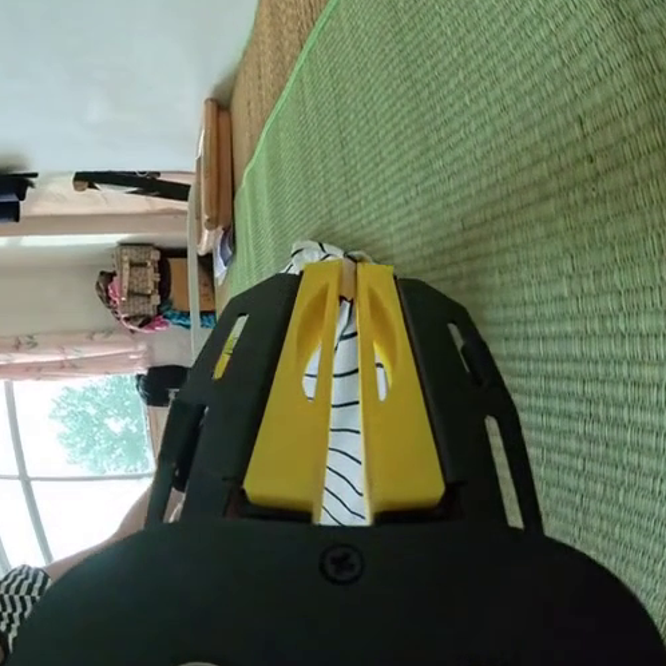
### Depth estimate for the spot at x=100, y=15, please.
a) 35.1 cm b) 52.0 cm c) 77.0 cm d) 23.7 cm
b)

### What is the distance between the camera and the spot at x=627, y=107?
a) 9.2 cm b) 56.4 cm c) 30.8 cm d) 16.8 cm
a)

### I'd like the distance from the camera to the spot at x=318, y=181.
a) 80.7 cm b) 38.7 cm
b)

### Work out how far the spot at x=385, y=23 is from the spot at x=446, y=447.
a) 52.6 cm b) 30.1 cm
b)

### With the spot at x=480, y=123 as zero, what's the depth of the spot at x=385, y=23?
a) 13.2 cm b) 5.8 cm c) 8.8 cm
b)

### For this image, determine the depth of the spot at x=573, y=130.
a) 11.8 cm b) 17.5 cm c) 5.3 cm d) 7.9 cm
a)

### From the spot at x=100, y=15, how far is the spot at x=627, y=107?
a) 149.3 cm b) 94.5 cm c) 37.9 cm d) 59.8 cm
b)

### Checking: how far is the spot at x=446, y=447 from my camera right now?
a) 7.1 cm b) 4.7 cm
a)

